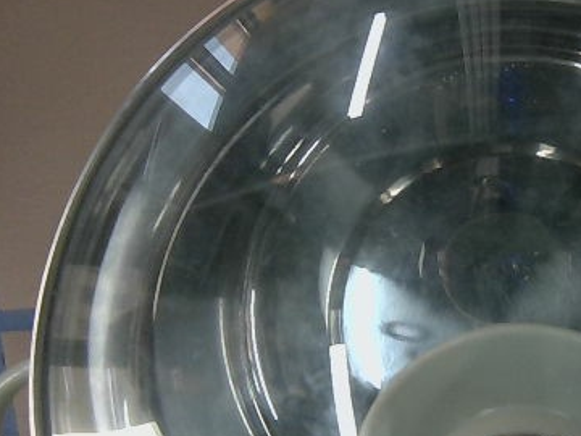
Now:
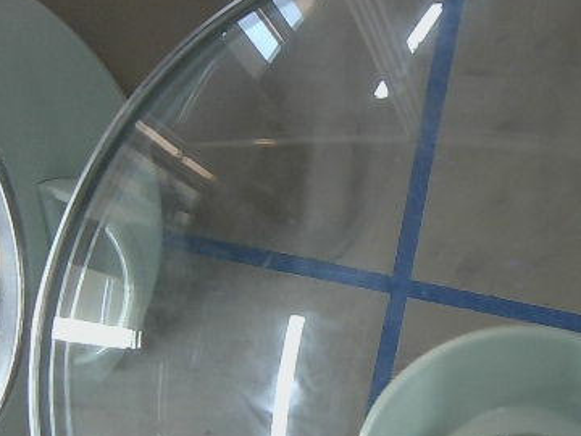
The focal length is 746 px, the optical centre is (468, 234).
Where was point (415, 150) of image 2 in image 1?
out of view
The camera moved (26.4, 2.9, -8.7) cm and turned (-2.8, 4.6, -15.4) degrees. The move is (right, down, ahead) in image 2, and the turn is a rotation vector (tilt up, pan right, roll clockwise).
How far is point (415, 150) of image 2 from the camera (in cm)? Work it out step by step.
Match in image 1: out of view, so can't triangulate
Depth ≈ 34.8 cm
